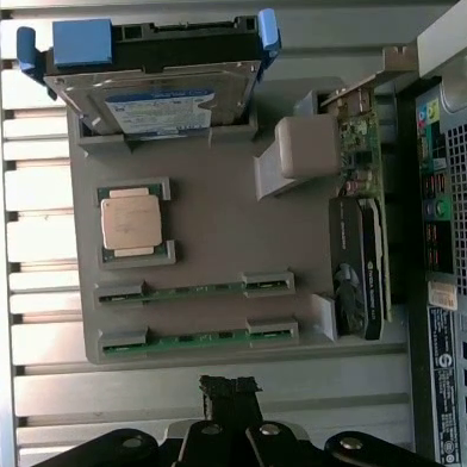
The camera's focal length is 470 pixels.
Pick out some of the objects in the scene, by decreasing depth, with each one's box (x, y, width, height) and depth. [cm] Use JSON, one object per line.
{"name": "CPU processor", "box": [100, 188, 62, 68], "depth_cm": 34.5}
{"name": "hard drive", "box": [329, 198, 56, 142], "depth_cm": 29.6}
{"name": "hard drive", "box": [18, 10, 262, 129], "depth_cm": 22.4}

